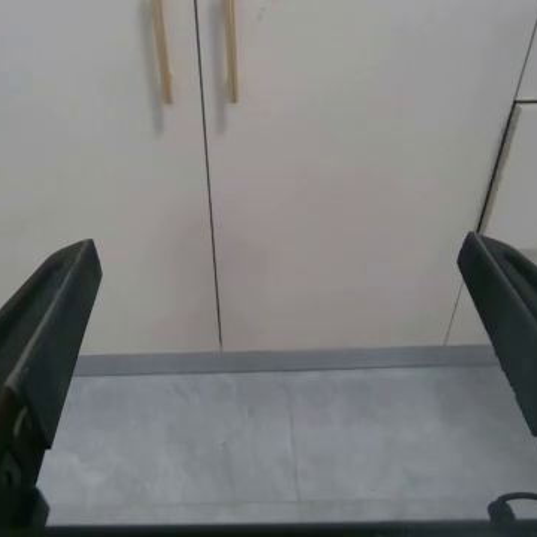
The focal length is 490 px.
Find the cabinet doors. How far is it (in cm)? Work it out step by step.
Position in the image: (217, 178)
Endpoints: (211, 175), (487, 175)
Span in the image = 487 - 211 = 276 px
Physical span ~ 39.4 cm
Depth = focal length * physical span / span in the image = 490 * 39.4 / 276 = 69.9 cm
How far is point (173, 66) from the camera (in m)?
0.604
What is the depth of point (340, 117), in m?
0.646
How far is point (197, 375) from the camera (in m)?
1.006
